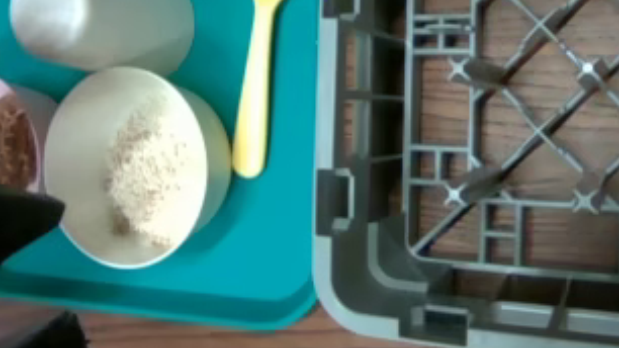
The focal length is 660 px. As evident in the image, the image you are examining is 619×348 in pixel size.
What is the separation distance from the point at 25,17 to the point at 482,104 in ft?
0.848

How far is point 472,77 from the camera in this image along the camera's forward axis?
0.924 ft

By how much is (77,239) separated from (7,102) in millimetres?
120

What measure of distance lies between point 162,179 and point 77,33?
107 millimetres

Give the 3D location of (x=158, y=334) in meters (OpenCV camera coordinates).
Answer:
(-0.098, 0.106, 0.467)

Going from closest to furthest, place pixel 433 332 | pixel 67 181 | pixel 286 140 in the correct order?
pixel 433 332 < pixel 286 140 < pixel 67 181

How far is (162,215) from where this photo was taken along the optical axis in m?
0.433

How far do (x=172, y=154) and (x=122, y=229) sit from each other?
6.1 centimetres

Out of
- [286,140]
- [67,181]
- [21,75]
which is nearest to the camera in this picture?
[286,140]

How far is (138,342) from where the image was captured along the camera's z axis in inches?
18.69

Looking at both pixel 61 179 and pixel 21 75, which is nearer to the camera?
pixel 61 179

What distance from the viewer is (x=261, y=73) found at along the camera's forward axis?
0.403 meters

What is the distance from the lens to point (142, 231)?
1.450 ft

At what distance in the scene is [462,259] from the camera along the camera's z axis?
35.3cm

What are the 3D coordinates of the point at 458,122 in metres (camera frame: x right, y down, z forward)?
(0.083, -0.029, 0.356)

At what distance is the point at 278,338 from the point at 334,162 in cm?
17.3

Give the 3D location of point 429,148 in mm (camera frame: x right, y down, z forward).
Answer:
(66, -14, 352)

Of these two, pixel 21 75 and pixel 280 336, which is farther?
pixel 21 75

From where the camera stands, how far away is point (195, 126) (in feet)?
1.258

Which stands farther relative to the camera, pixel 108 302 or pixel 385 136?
pixel 108 302

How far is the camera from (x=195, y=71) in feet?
1.432

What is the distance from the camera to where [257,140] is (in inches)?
16.09

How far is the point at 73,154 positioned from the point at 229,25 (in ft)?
0.425
